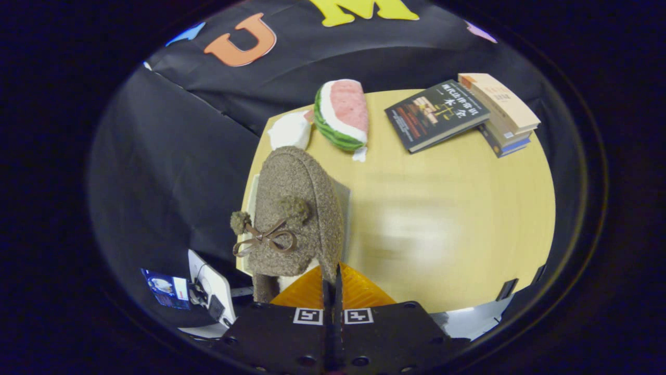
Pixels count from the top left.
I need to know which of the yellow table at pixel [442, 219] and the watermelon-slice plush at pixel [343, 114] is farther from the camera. watermelon-slice plush
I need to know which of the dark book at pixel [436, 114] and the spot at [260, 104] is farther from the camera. spot at [260, 104]
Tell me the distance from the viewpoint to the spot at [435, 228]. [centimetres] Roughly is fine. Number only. 33
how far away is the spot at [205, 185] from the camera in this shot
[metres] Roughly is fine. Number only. 0.79
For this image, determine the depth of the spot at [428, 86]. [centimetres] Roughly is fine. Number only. 50
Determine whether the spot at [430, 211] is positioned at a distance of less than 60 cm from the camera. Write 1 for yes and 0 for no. 1
